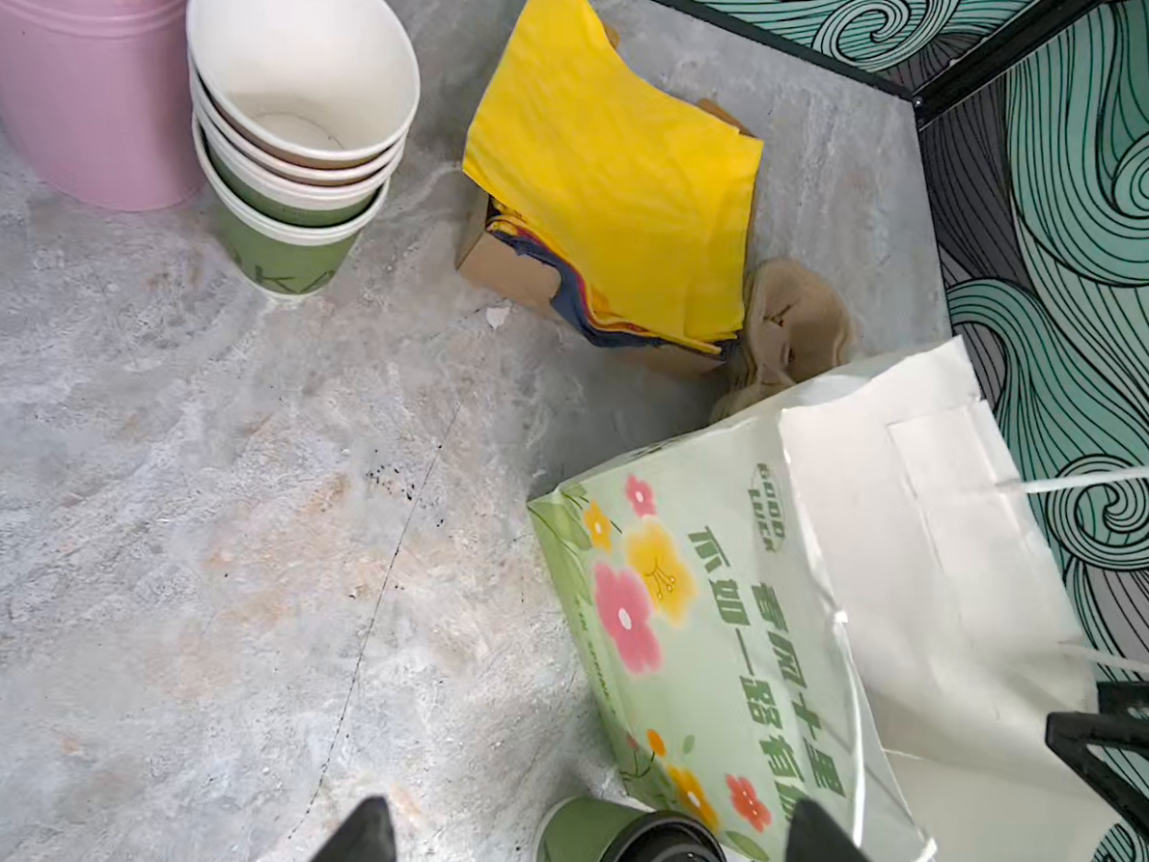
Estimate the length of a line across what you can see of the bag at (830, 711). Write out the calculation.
Physical size ~ 27.6 cm
Endpoints: (630, 793), (1074, 613)
Size in pixels = sqrt((1074 - 630)**2 + (793 - 613)**2) = 479 px
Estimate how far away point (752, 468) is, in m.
0.262
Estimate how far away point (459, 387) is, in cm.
45.3
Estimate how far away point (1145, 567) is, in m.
0.669
